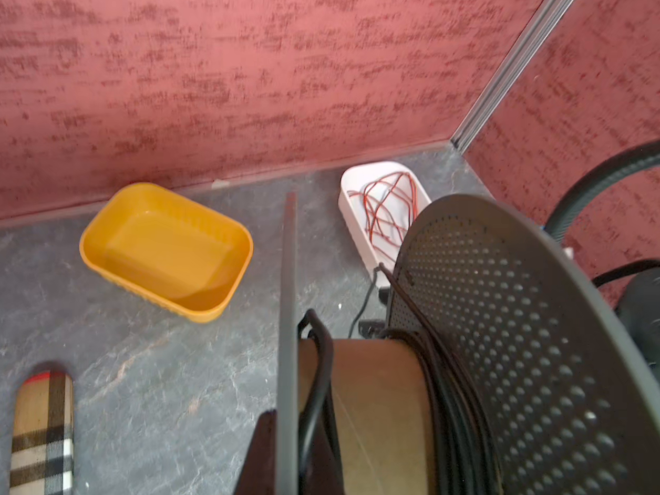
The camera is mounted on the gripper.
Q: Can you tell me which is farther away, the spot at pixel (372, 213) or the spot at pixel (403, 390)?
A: The spot at pixel (372, 213) is further.
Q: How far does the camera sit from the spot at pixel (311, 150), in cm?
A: Roughly 75.2 cm from the viewpoint.
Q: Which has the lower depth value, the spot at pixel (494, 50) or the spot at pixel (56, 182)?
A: The spot at pixel (56, 182) is nearer the lens.
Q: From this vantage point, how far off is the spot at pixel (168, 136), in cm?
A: Looks like 55.9 cm.
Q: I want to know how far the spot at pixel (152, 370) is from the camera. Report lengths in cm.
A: Approximately 49.5 cm.
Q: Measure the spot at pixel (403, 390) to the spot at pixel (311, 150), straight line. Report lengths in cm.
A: Roughly 67.7 cm.
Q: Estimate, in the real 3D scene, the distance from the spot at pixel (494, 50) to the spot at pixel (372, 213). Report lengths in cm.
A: That's roughly 39.6 cm.
